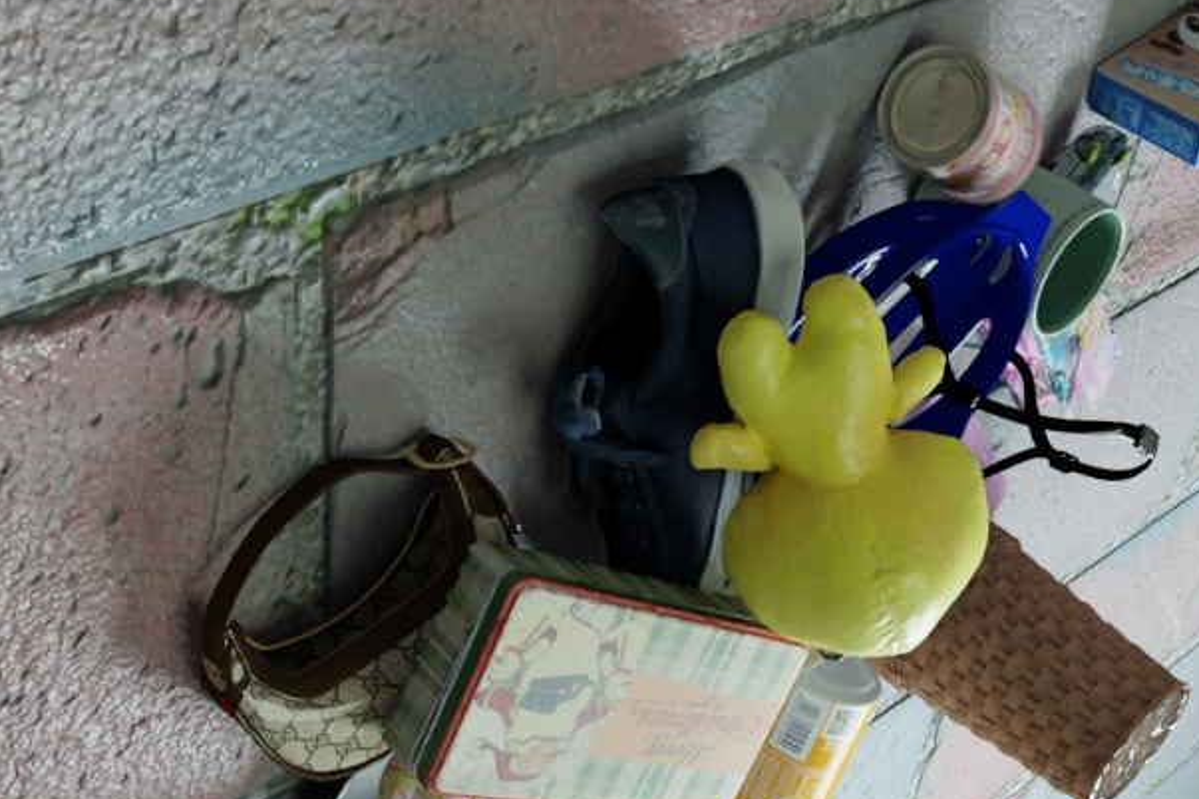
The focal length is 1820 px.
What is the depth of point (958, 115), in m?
0.942
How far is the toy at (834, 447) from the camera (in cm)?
86.7
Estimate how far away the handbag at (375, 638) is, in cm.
83.9
